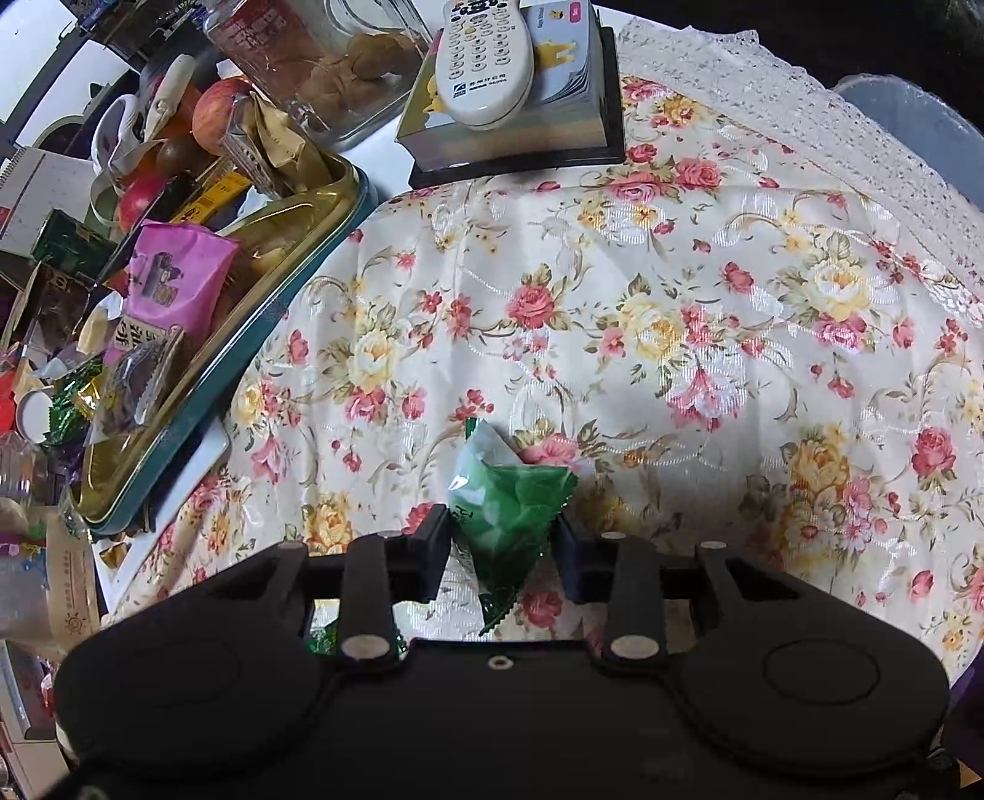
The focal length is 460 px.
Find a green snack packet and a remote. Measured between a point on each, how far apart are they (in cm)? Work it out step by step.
Green snack packet: pixel (503, 501), depth ≈ 13.0 cm
Remote: pixel (483, 71), depth ≈ 17.4 cm
Offset across the image ≈ 18.4 cm
Depth offset = 17.4 - 13.0 = 4.4 cm
Total distance = √(offset across the image² + depth offset²) = √(18.4² + 4.4²) = 18.9 cm
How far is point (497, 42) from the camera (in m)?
0.179
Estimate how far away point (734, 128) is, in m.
0.193
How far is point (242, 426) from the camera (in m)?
0.227
